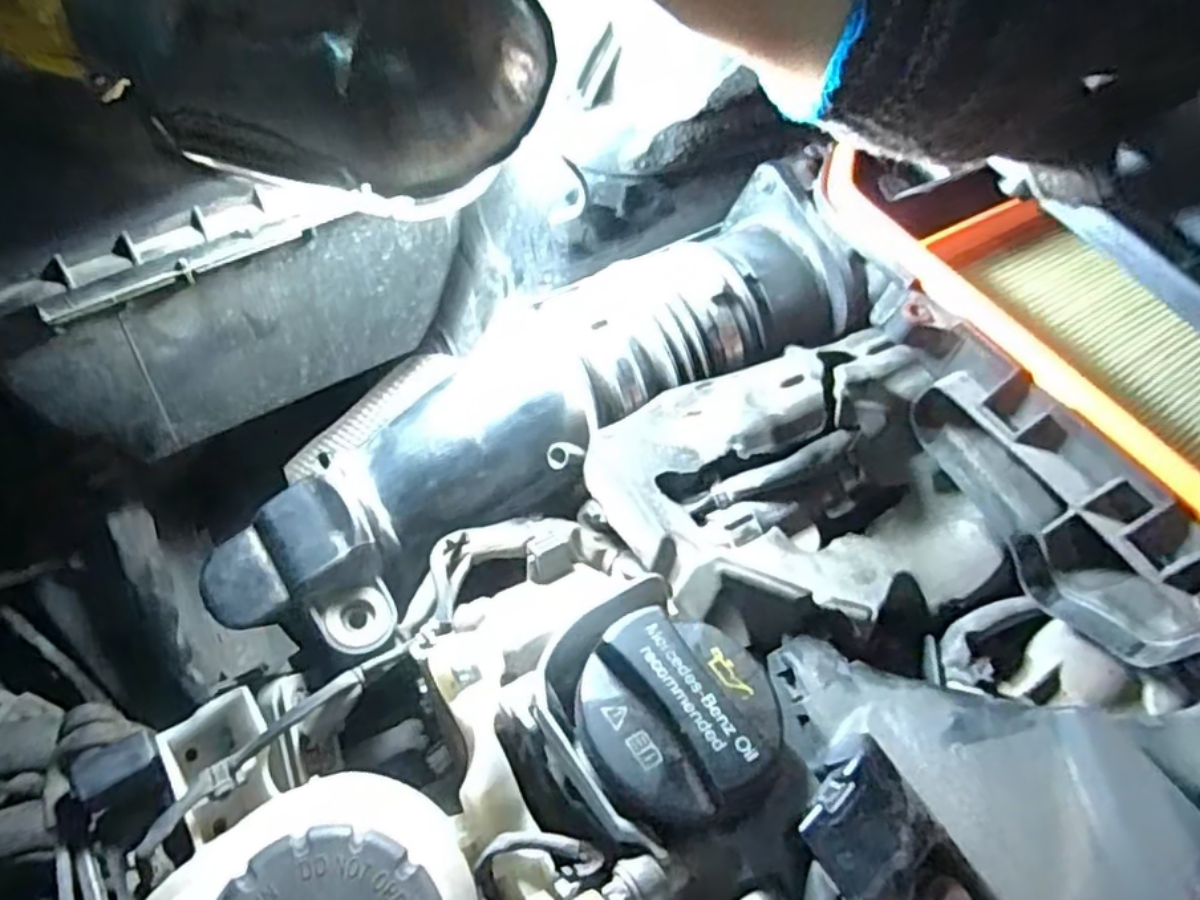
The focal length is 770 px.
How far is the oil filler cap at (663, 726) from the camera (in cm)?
23.6
